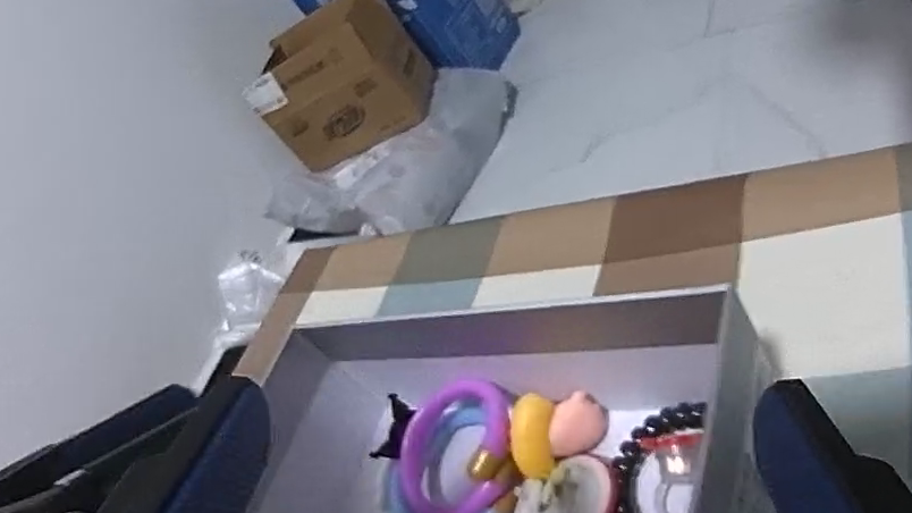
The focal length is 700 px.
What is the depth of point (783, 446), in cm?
9.4
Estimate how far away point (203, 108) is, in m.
1.172
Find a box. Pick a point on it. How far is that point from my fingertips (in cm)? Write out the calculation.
Where the fingertips would meet: pixel (520, 388), depth ~ 12.9 cm
Box: pixel (347, 81), depth ~ 114.3 cm
Ahead = object depth - fingertip depth = 114.3 - 12.9 = 101.4 cm
Right of the fingertips ~ -28.1 cm
Down from the fingertips ~ -22.9 cm
Straight-line distance = sqrt(ahead**2 + right**2 + down**2) = sqrt(101.4**2 + (-28.1)**2 + (-22.9)**2) = 107.7 cm
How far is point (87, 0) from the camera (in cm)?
99.3
